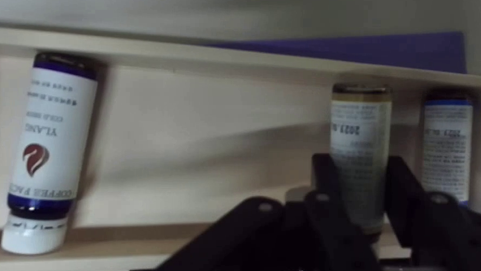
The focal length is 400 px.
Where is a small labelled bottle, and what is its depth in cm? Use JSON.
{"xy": [361, 127], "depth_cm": 15.2}
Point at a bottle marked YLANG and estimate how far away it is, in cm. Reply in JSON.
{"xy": [50, 130], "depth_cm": 15.6}
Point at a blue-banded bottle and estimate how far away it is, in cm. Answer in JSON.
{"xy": [446, 151], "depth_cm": 19.6}
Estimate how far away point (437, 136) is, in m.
0.20
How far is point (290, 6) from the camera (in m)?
0.21
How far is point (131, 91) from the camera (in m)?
0.18
